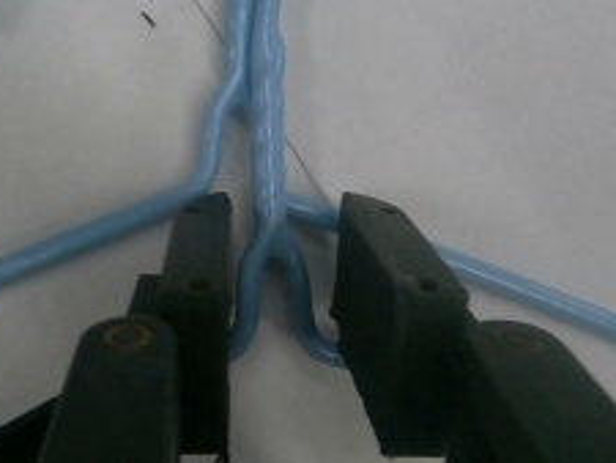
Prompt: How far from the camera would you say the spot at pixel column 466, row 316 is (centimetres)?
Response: roughly 8 centimetres

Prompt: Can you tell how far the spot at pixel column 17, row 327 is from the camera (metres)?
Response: roughly 0.11 metres

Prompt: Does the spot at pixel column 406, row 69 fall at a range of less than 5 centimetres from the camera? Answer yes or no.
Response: no

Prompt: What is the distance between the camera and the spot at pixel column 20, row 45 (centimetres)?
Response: roughly 10 centimetres

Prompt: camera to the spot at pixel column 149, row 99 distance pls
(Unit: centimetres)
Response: roughly 11 centimetres

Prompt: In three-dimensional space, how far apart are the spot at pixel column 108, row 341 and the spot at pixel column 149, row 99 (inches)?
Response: roughly 2 inches

